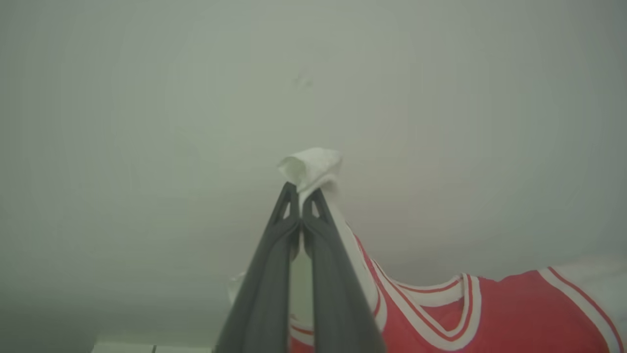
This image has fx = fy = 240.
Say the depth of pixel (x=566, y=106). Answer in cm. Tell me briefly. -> I'd say 28.4 centimetres.
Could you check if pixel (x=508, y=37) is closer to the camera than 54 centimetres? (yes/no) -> yes
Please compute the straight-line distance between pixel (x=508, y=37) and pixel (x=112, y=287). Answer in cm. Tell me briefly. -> Around 58.8 centimetres, point to point.
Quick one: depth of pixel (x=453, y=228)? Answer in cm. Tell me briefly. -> Approximately 33.3 centimetres.
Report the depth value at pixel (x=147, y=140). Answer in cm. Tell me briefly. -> About 25.4 centimetres.
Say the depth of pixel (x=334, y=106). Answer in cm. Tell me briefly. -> I'd say 25.8 centimetres.
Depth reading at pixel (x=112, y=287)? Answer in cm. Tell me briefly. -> 32.4 centimetres from the camera.
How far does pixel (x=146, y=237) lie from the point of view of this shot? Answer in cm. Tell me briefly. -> I'd estimate 29.7 centimetres.
